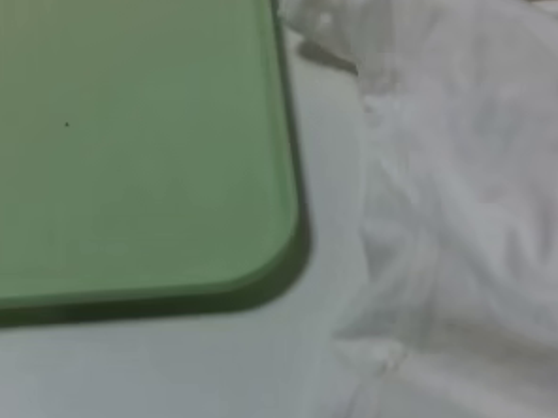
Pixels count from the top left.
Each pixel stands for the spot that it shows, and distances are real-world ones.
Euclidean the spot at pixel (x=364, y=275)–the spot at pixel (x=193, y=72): 4 in
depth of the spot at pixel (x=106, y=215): 17 in
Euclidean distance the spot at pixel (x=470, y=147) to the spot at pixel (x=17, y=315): 7 in
